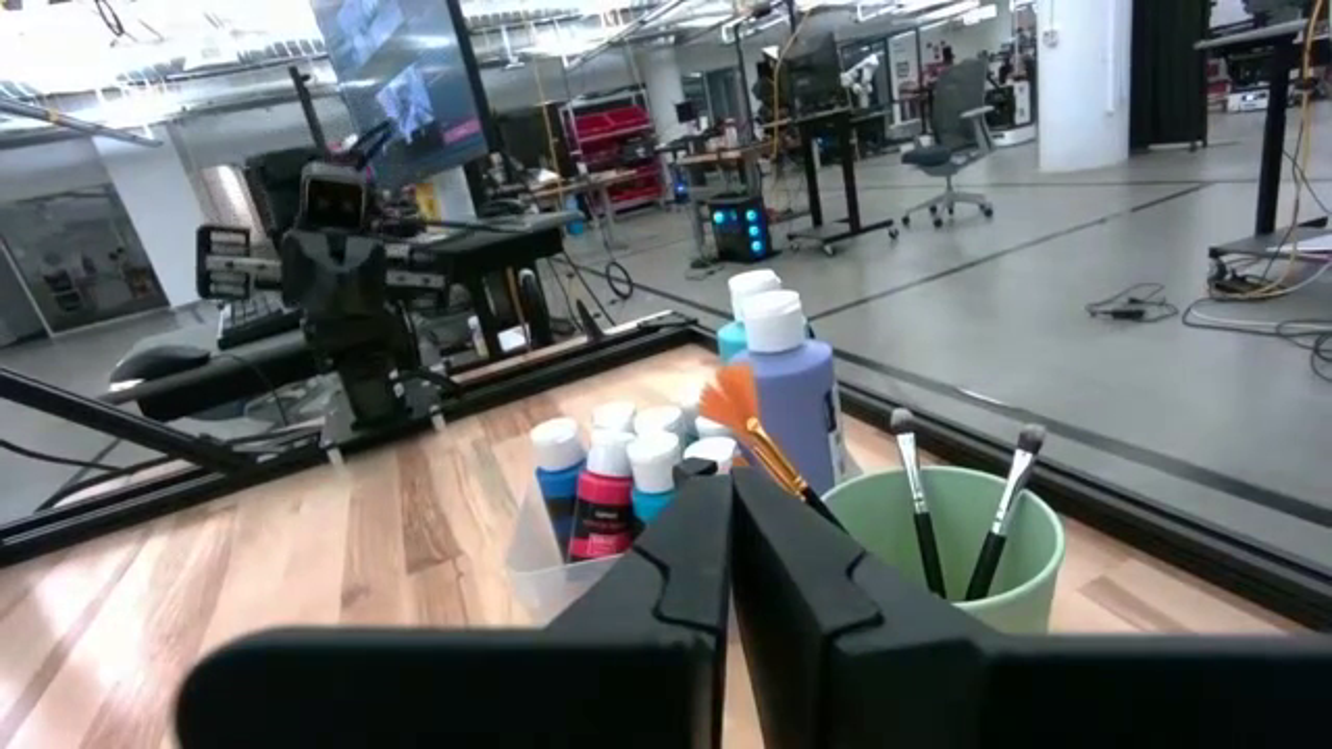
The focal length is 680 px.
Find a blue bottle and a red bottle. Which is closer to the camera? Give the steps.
Blue bottle: at (787, 360), depth: about 30.5 cm
Red bottle: at (604, 508), depth: about 36.0 cm
Depths: 30.5 < 36.0
Closer: blue bottle
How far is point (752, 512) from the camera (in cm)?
8.8
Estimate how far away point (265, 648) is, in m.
0.036
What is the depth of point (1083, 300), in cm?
305.8
